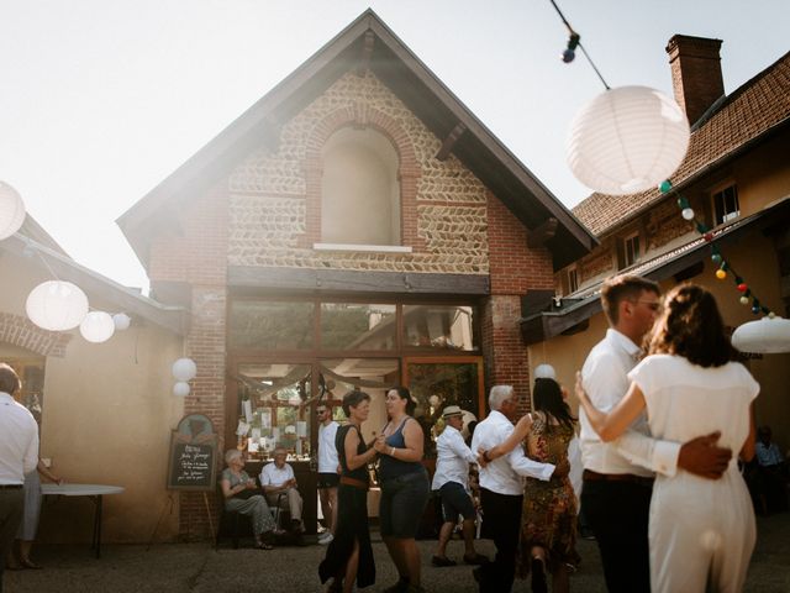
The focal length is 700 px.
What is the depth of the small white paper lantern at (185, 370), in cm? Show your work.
Edges: (172, 369), (196, 369)
Real span ≈ 30.5 cm
Span in pixels = 196 - 172 = 24 px
Depth = focal length * real span / span in pixels = 700 * 30.5 / 24 = 889.6 cm
